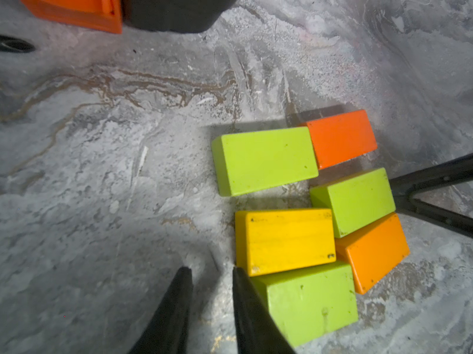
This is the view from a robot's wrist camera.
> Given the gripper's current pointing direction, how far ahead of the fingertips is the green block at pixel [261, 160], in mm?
about 32 mm
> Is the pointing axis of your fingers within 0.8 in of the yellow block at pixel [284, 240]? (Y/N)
N
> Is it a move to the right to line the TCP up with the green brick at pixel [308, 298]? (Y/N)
Y
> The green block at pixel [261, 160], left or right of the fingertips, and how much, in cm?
2.5 cm right
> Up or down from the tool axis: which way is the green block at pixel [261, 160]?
up
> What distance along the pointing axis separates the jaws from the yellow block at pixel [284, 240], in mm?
about 11 mm
